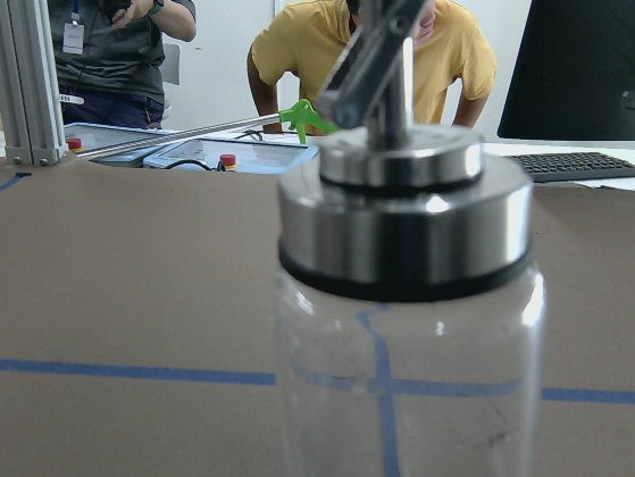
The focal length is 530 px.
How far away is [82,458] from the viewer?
0.804ft

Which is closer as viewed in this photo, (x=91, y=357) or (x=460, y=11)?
(x=91, y=357)

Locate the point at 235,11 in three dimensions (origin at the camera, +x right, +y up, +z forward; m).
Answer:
(-0.371, 1.028, 2.349)

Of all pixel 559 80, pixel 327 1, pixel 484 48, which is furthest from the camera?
pixel 484 48

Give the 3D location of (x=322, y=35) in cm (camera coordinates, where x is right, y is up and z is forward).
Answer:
(1.1, 48.7, 124.9)

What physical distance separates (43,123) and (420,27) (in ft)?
2.987

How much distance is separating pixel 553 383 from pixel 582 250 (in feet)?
0.717

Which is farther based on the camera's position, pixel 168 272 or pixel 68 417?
pixel 168 272

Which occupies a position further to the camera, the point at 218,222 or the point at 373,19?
the point at 218,222

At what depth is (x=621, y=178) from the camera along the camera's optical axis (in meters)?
1.059

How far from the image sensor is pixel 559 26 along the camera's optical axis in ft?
2.260

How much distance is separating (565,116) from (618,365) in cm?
52.1

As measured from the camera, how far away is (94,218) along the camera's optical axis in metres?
0.510

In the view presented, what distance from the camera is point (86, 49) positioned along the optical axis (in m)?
1.569

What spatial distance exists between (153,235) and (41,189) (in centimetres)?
19.6

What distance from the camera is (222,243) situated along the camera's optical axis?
0.470 metres

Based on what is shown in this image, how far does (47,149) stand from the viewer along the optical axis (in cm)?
63.1

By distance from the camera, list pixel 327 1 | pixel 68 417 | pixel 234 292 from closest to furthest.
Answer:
pixel 68 417
pixel 234 292
pixel 327 1

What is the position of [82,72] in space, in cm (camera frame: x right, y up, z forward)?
(-71.3, 50.5, 157.0)

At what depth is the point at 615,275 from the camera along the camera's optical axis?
0.445 metres

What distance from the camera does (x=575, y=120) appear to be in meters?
0.759

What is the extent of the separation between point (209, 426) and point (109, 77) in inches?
61.50

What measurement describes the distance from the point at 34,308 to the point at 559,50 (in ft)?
2.272
